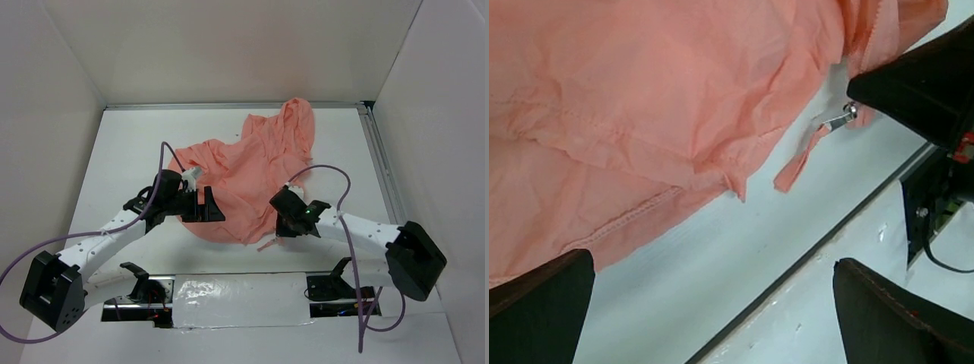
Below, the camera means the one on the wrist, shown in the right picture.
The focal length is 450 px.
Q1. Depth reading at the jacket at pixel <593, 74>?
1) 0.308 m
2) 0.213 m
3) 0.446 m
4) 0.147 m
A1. 2) 0.213 m

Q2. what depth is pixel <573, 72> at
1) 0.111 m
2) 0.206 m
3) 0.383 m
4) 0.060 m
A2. 2) 0.206 m

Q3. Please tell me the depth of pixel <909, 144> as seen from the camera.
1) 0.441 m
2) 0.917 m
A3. 1) 0.441 m

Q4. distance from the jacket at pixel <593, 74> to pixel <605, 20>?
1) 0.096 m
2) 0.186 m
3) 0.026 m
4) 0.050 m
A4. 3) 0.026 m

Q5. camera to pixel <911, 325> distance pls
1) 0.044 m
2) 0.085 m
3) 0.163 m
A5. 2) 0.085 m

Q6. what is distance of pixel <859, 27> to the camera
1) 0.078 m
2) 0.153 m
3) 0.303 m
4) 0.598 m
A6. 3) 0.303 m

